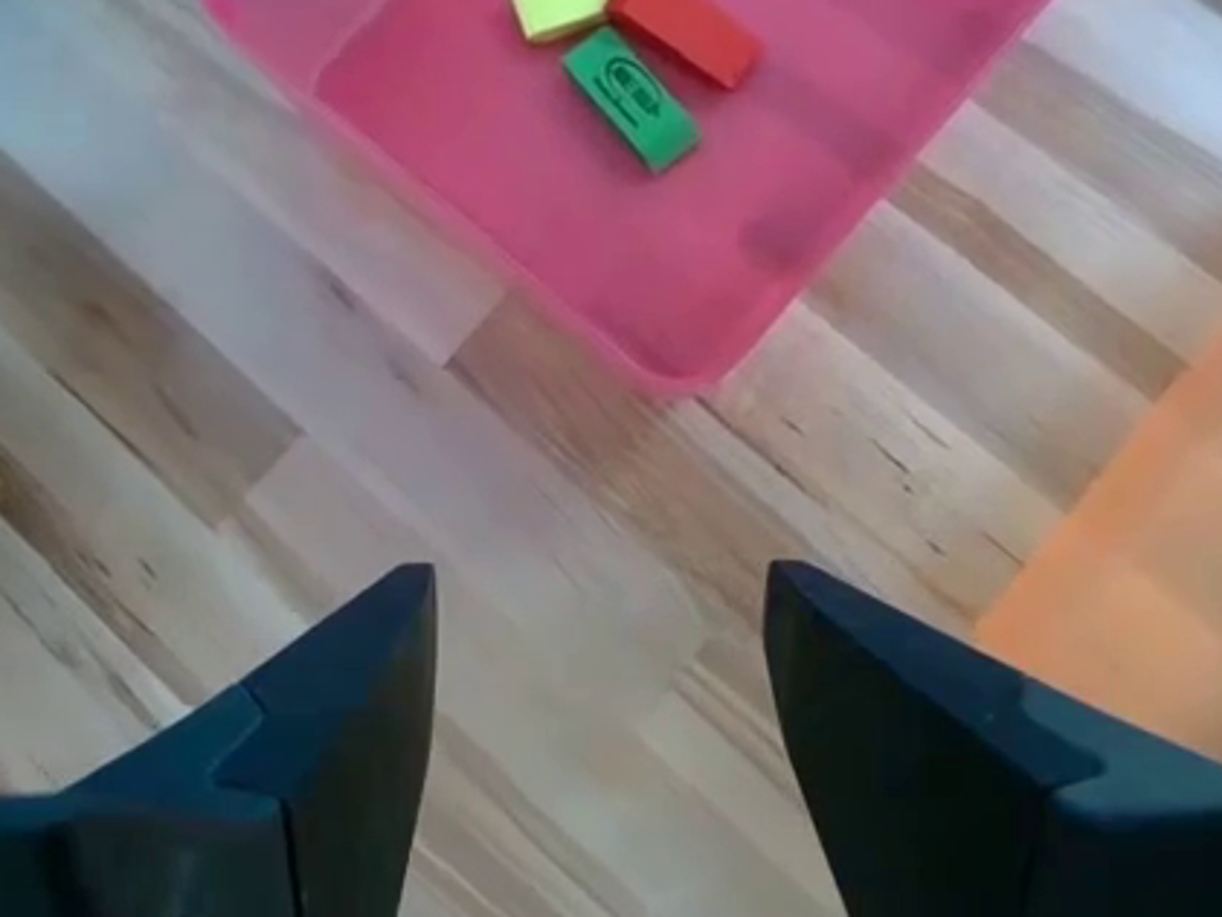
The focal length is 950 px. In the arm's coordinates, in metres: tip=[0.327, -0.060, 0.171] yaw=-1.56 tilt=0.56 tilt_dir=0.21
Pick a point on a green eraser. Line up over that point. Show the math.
Green eraser: at (625, 94)
Where the gripper would land: (631, 610)
Offset right in the image: about 0.002 m
Offset up in the image: about 0.164 m
Image right, in the arm's axes = (cos(yaw), sin(yaw)) = (cos(-1.56), sin(-1.56)) = (0.011, -1.000)
Image up, in the arm's axes = (-sin(yaw), cos(yaw)) = (1.000, 0.011)
Move = offset right * image right + offset up * image up = 0.002 * (0.011, -1.000) + 0.164 * (1.000, 0.011) = (0.164, 0.000) m
New position = tip + move = (0.327, -0.060) + (0.164, 0.000) = (0.491, -0.060) m
Distance to move = sqrt(0.164^2 + 0.000^2) = 0.164 m
Lined up to begin with (within 0.02 m)? 0.164 >= 0.02, so no
